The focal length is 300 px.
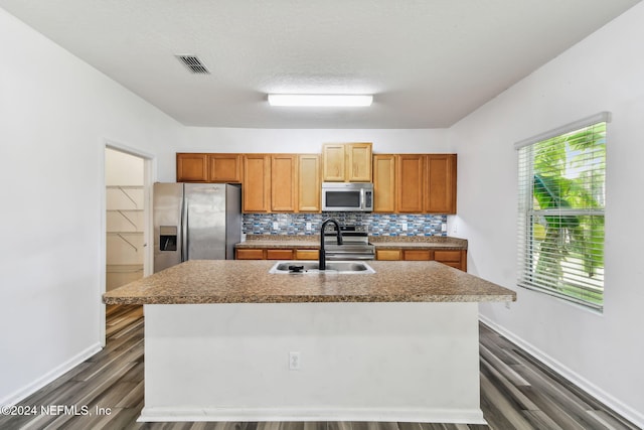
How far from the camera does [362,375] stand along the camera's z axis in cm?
180

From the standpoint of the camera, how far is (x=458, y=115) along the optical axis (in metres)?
3.88

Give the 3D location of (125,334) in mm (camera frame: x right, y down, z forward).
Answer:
(-2016, 1227, 3047)

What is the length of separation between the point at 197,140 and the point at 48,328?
2979 millimetres

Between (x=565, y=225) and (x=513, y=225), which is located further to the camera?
(x=513, y=225)

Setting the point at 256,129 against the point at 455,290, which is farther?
the point at 256,129

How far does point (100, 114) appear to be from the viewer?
9.09ft

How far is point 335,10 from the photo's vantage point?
1871mm

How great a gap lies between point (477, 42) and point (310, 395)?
106 inches

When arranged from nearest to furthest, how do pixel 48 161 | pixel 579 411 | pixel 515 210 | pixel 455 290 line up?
pixel 455 290
pixel 579 411
pixel 48 161
pixel 515 210

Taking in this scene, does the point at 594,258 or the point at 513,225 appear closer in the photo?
the point at 594,258

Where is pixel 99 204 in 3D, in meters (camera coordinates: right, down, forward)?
(-2.06, -0.09, 2.75)

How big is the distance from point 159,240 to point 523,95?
4.27 metres

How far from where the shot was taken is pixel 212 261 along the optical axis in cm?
252

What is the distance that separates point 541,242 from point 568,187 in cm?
54

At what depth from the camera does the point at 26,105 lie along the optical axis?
2.09 m

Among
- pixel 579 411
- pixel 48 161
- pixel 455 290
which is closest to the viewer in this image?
pixel 455 290

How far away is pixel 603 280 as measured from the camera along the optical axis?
2039mm

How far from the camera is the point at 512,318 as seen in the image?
9.57 feet

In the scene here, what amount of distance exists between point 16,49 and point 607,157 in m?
4.07

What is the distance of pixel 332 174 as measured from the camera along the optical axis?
4.19 metres

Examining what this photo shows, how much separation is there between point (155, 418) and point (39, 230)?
5.21 ft

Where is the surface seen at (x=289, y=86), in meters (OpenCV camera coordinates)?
(-0.33, -1.29, 2.97)
